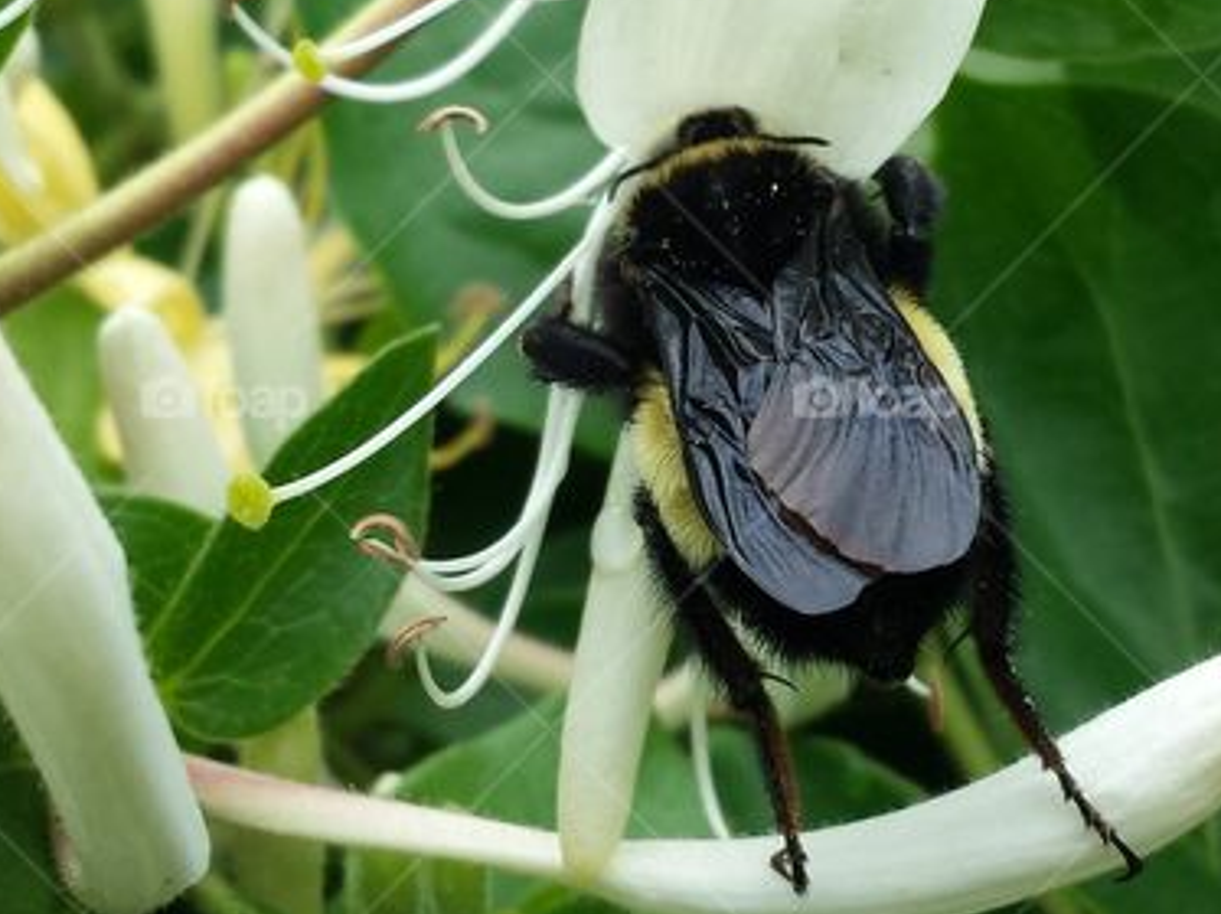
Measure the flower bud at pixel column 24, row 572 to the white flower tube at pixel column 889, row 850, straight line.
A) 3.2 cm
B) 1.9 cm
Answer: A) 3.2 cm
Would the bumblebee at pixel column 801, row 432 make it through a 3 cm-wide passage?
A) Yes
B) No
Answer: A) Yes
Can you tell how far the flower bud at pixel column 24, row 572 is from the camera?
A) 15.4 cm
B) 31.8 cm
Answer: A) 15.4 cm
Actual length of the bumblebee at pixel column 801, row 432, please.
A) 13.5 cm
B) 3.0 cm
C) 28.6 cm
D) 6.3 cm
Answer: B) 3.0 cm
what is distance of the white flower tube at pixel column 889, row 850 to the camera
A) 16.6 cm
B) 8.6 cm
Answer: A) 16.6 cm
